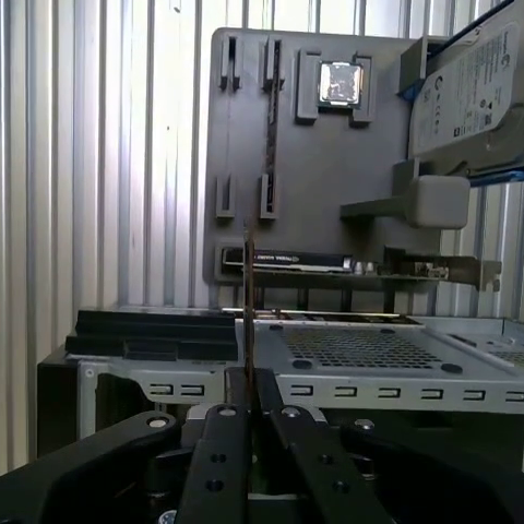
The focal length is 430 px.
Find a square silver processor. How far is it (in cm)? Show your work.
Location: (340, 76)
Endpoints: (340, 62), (340, 106)
Size in the image = 106 - 62 = 44 px
Real size ~ 3.5 cm
Depth = focal length * real size / size in the image = 430 * 3.5 / 44 = 34.2 cm
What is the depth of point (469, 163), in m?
0.282
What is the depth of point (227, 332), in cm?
23.6
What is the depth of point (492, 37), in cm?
26.3
